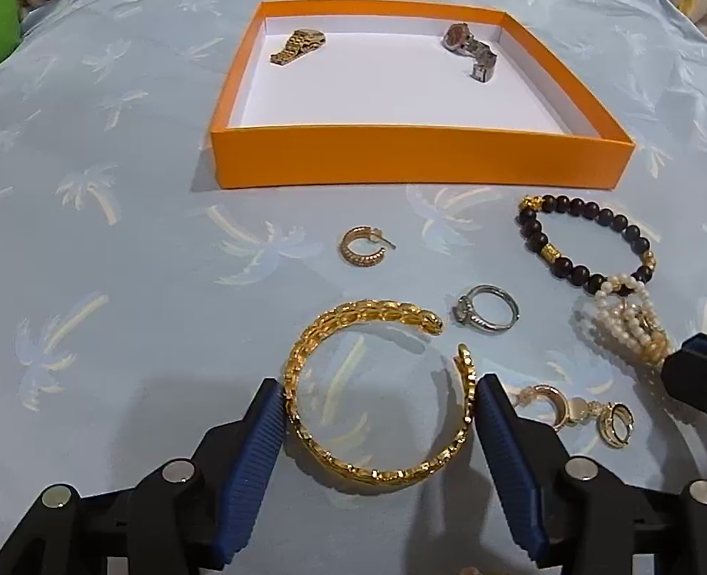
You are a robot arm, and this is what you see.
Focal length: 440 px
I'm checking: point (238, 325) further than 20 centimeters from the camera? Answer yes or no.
No.
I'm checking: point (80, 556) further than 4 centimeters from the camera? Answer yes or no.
Yes.
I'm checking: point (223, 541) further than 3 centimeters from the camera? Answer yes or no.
Yes.
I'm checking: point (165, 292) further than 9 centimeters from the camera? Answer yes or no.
Yes.
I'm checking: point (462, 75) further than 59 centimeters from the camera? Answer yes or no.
No.
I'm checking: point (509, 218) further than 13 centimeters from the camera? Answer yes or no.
Yes.
